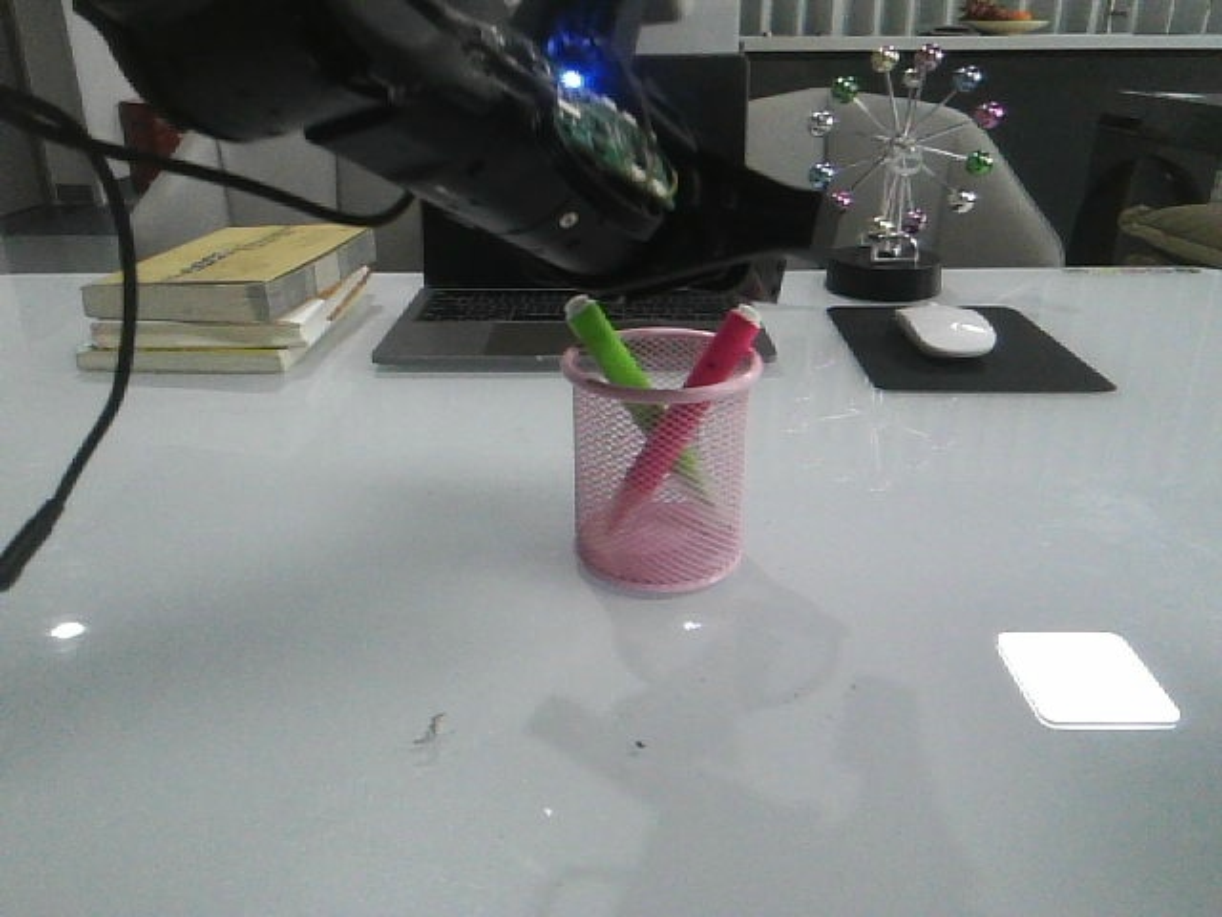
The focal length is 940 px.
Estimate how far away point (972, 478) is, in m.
0.538
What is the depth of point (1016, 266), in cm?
100.5
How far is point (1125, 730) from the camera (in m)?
0.343
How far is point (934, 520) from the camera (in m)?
0.492
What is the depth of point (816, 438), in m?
0.591
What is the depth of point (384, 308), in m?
0.867
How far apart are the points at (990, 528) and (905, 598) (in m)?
0.089
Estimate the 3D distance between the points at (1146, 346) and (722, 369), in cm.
50.1
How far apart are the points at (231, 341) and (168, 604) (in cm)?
32.4
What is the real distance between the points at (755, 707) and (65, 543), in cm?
35.2
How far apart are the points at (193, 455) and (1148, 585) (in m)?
0.524
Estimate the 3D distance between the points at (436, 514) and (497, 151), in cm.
47.1
